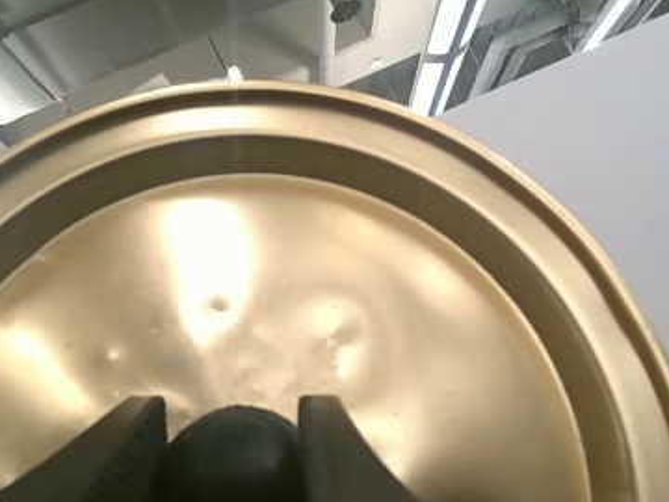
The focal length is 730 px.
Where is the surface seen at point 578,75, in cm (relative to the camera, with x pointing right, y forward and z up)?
(13.6, 40.6, 9.8)

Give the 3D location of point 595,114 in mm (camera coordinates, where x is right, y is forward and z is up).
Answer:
(141, 394, 74)

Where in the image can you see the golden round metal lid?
(262, 270)

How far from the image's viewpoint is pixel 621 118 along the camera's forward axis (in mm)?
392

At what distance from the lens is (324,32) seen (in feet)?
8.027

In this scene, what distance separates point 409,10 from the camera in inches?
100.41

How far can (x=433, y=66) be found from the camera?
2.112 metres

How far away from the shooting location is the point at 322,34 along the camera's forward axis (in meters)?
2.455

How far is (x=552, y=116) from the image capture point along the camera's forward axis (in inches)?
15.69

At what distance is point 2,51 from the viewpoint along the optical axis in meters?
1.880

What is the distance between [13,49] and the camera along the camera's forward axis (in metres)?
1.890

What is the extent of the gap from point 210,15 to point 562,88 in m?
1.795
